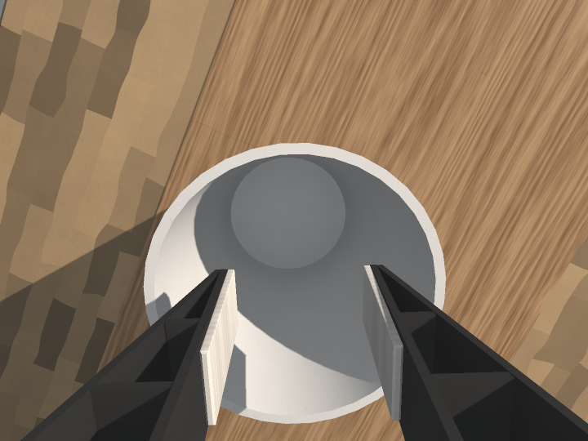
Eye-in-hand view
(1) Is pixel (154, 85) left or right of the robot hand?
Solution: left
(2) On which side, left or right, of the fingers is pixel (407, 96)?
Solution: right
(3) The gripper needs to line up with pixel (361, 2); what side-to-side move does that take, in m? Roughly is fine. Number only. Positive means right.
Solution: 0.03
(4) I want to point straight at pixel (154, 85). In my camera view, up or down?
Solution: up
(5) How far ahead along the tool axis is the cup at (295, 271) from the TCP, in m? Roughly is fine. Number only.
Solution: 0.10
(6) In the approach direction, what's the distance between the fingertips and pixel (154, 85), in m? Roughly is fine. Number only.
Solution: 0.11
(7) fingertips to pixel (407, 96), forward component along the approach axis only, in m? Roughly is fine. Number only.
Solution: 0.11
